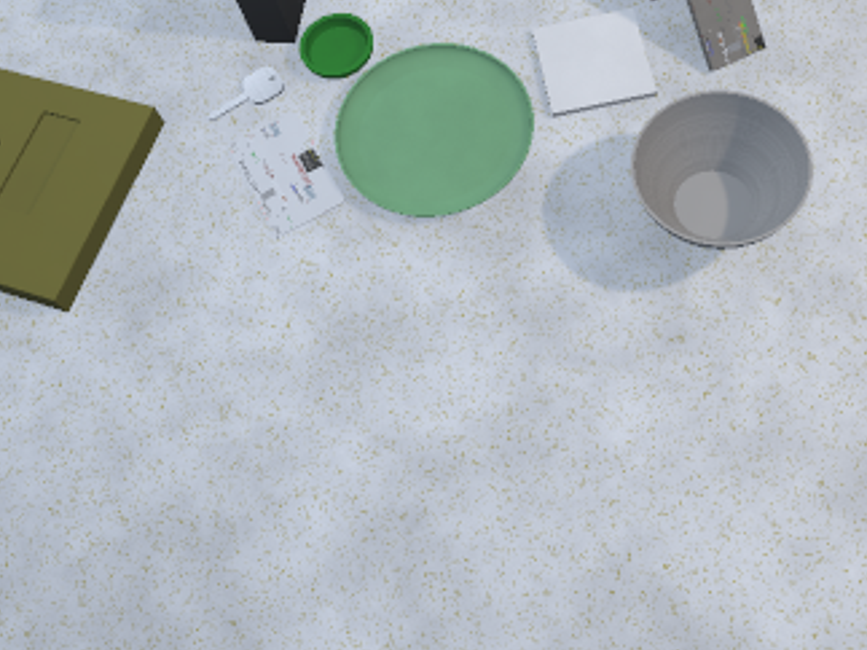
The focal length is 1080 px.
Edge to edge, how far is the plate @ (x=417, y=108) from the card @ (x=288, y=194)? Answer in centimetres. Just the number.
1.1
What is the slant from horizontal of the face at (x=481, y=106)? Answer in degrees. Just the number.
0
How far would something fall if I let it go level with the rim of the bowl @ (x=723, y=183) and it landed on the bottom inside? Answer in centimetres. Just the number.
5.1
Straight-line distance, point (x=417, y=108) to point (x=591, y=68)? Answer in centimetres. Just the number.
12.5
